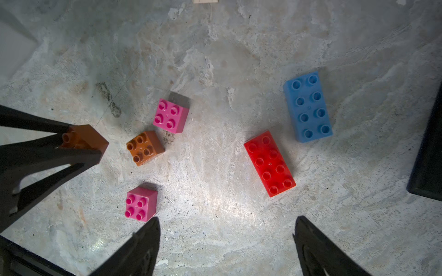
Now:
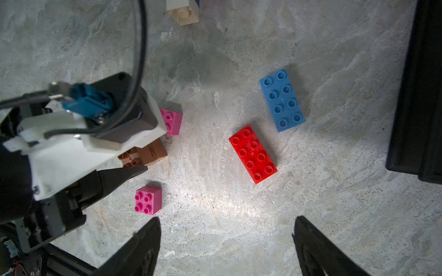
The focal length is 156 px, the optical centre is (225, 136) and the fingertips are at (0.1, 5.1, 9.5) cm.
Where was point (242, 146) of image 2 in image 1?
[260, 154]
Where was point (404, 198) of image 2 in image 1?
[420, 222]
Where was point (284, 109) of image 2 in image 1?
[311, 118]
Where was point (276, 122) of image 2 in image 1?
[300, 131]
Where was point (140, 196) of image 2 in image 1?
[132, 200]
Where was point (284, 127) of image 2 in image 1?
[309, 139]
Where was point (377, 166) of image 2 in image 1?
[398, 188]
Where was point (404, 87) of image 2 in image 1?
[439, 107]
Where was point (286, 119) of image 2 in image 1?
[313, 129]
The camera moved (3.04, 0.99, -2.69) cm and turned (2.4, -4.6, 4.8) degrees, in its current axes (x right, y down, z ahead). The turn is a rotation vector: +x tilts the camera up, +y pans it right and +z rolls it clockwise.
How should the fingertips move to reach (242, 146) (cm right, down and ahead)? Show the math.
Match in image 1: (260, 154)
Lens distortion: small
Without the rotation = (260, 154) rotated by (-2.4, 4.6, -4.8) degrees = (275, 158)
Shift in x = 275 - 242 = 33 px
Pixels from centre = 275 - 225 = 50 px
Depth = (focal length × move right - pixels from centre × move ahead) / shift = (156 × 3.04 - 50 × (-2.69)) / 33 = (474.24 - (-134.5)) / 33 = 608.74 / 33 = 18.4 cm
Right of the camera = (x - centre x) × depth / focal length = (242 - 225) × 18.4 / 156 = 2.0 cm
Down from the camera = (y - centre y) × depth / focal length = (146 - 136) × 18.4 / 156 = 1.2 cm
Offset = (right, down, depth) - fingertips = (2.0, 1.2, 18.4) - (0.1, 5.1, 9.5) = (1.9, -3.9, 8.9) cm
If I closed now, would that point be between the fingertips? no
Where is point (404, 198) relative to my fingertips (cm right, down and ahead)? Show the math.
Match in image 1: (420, 222)
Lens distortion: small
Without the rotation = (420, 222) rotated by (-2.4, 4.6, -4.8) degrees = (470, 222)
Shift in x = 470 - 404 = 66 px
Pixels from centre = 470 - 225 = 245 px
Depth = (focal length × move right - pixels from centre × move ahead) / shift = (156 × 3.04 - 245 × (-2.69)) / 66 = (474.24 - (-659.05)) / 66 = 1133.29 / 66 = 17.2 cm
Right of the camera ≈ 19.9 cm
Down from the camera ≈ 6.4 cm
Offset = (right, down, depth) - fingertips = (19.9, 6.4, 17.2) - (0.1, 5.1, 9.5) = (19.8, 1.3, 7.7) cm
If I closed now, would that point be between the fingertips? no
